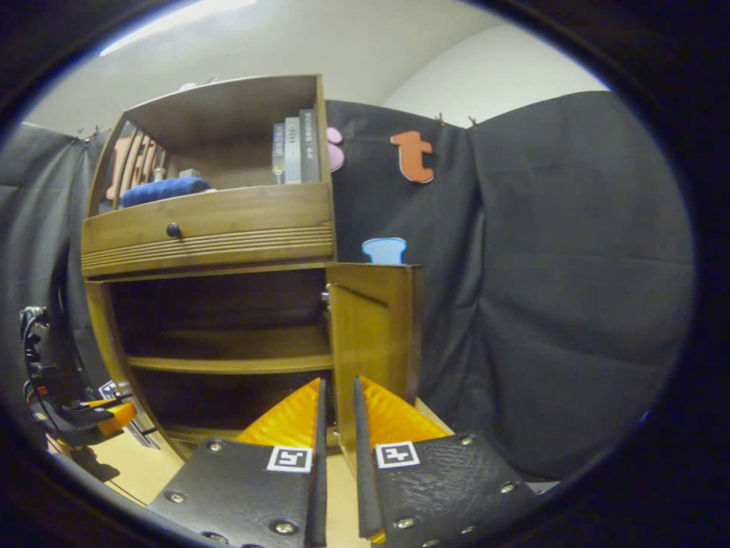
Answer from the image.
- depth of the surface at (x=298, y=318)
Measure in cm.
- 76.3 cm
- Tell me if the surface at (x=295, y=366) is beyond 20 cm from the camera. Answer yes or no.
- yes
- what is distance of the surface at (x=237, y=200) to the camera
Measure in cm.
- 34.7 cm
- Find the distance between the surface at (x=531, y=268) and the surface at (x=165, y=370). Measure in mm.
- 1075 mm
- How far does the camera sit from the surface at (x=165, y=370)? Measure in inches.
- 13.3 in
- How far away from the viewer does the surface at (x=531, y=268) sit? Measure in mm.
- 709 mm
